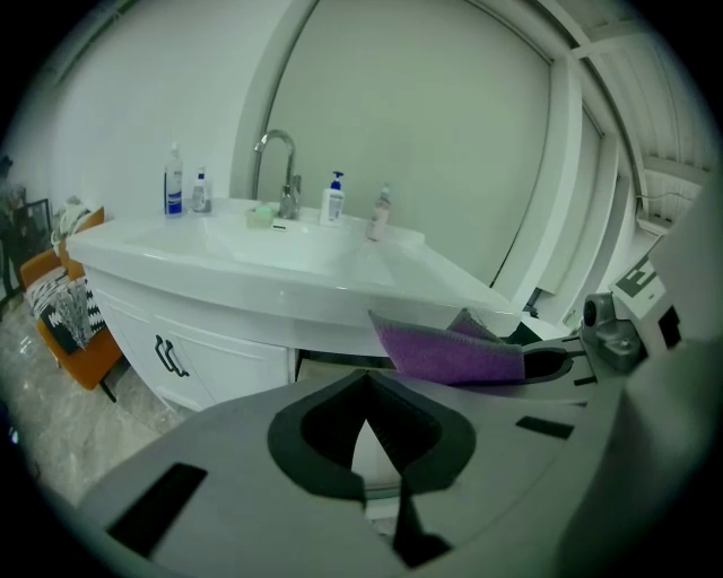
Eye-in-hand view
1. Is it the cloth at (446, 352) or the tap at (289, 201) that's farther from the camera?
the tap
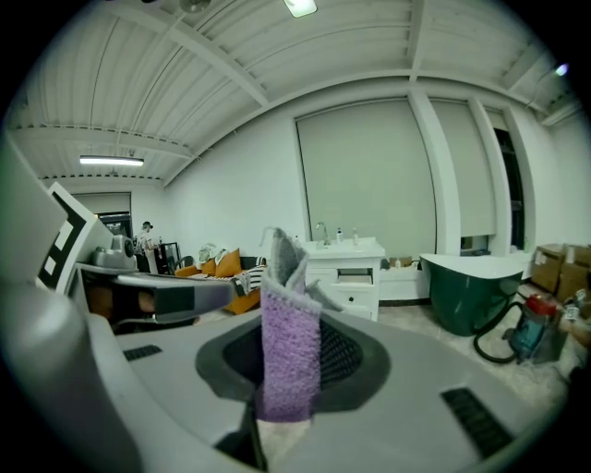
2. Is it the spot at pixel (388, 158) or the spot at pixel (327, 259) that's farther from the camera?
the spot at pixel (388, 158)
